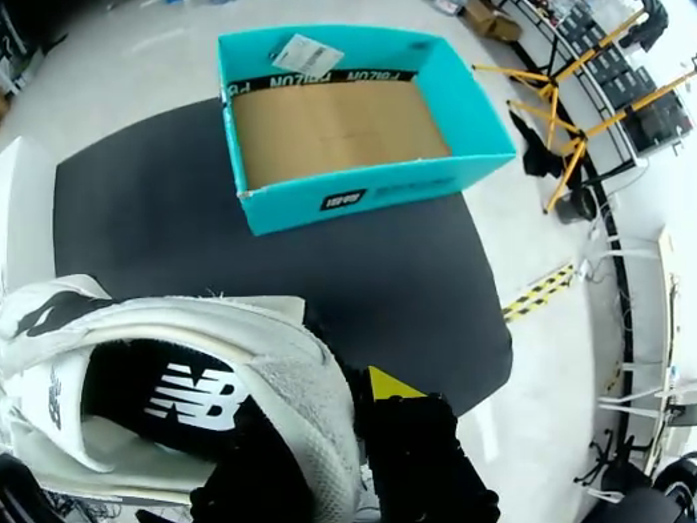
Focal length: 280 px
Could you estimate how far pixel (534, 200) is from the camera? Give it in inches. 63.5in
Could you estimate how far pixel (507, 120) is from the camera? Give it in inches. 67.3in
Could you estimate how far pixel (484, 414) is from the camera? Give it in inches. 50.3in
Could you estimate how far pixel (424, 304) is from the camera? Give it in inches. 17.7in
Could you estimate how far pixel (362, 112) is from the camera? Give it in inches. 18.9in
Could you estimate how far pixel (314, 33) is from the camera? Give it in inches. 13.3in
